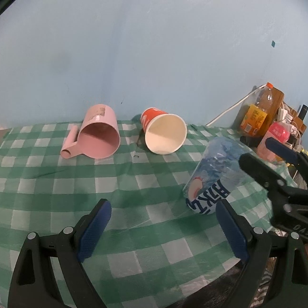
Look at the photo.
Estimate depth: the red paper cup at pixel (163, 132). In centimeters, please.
I'd say 34.7 cm.
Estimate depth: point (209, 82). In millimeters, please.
I'd estimate 399 mm.
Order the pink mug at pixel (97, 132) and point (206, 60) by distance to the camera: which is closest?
That's the pink mug at pixel (97, 132).
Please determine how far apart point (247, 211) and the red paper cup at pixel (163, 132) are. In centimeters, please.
About 25.7 cm, straight-line.
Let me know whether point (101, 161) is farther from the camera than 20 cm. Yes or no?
yes
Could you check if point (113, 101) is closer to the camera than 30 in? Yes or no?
yes
